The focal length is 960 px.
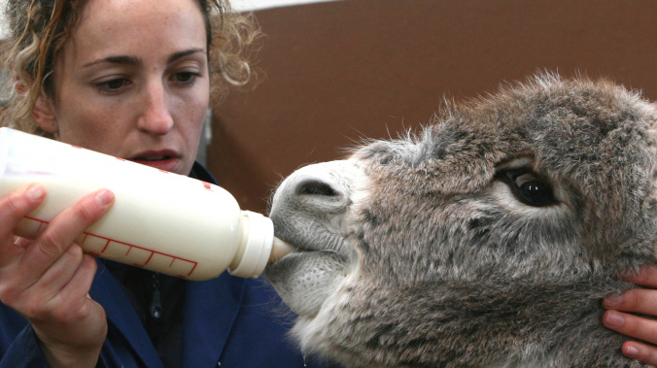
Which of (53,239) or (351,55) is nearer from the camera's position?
(53,239)

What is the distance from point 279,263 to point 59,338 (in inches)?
15.8

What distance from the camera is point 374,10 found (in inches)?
158

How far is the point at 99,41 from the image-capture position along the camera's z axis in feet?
7.06

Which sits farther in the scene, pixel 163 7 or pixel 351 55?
pixel 351 55

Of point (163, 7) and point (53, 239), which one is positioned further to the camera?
point (163, 7)

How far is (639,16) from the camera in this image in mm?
3462

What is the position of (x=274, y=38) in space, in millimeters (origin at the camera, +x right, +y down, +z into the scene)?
(-236, -632, 4239)

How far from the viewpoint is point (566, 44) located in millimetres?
3597

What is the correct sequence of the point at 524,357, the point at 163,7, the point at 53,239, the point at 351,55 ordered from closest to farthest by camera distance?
1. the point at 53,239
2. the point at 524,357
3. the point at 163,7
4. the point at 351,55

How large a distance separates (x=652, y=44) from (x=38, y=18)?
2.15 metres

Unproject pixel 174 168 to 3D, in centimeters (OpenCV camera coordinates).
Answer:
(-35, -3, 220)

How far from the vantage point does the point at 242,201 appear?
4260 millimetres

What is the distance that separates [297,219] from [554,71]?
2.15 meters

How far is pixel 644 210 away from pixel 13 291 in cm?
107

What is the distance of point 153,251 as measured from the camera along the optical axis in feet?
5.00

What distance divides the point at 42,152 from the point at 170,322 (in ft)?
2.93

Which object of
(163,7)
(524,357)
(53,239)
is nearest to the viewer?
(53,239)

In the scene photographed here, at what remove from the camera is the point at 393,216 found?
172 cm

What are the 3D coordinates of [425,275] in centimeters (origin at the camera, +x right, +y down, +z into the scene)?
(17, 16, 168)

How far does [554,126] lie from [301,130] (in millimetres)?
2423

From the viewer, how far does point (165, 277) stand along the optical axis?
2306mm

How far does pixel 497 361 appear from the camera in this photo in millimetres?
1659
